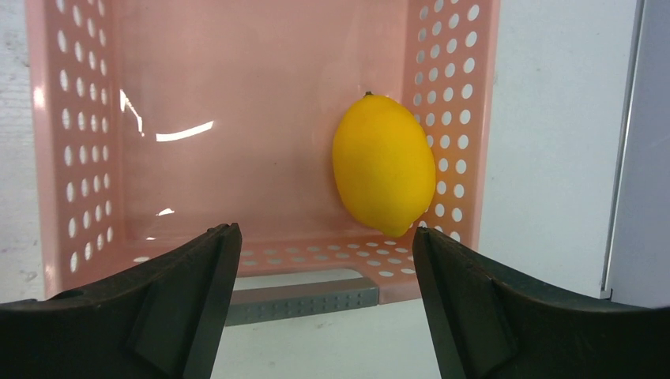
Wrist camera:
Operator: In this image, would the lemon be right or left of the basket seen at (193, 95)?
Robot: Right
Operator: In this photo, which way must the lemon travel vertically to reach the basket seen at (193, 95): up or down?
Robot: Up
